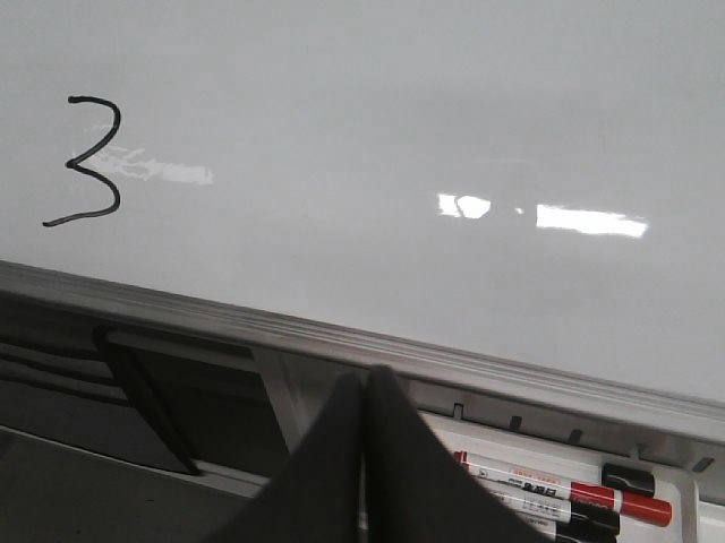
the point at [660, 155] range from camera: 243 millimetres
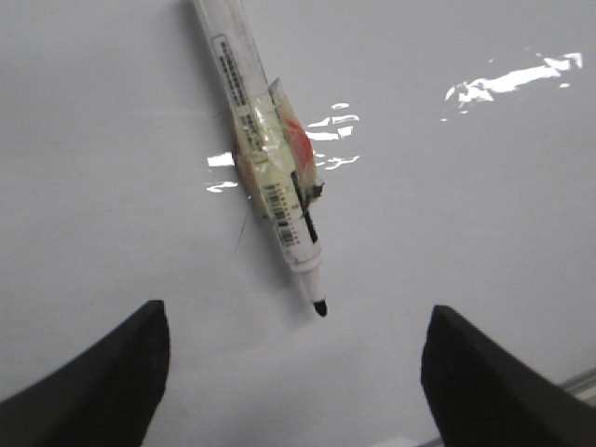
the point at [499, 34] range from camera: 202 millimetres
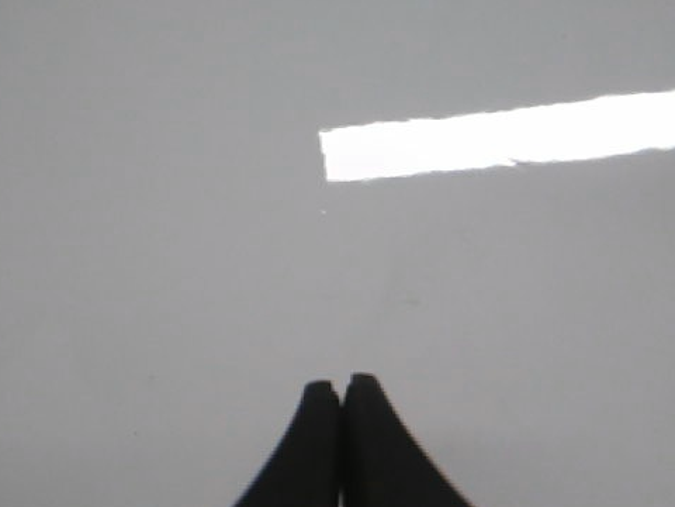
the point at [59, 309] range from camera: 315 millimetres
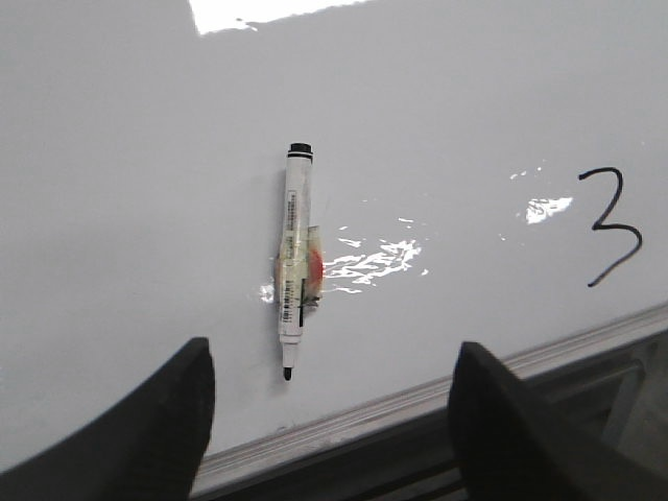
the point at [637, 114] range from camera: 369 millimetres
